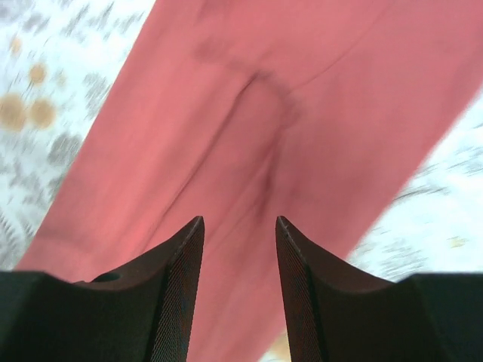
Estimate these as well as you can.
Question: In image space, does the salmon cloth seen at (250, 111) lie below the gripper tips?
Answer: No.

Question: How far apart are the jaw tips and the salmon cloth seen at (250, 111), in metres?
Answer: About 0.130m from the salmon cloth seen at (250, 111).

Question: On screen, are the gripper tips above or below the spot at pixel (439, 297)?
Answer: The gripper tips appear above the spot at pixel (439, 297) in the frame.

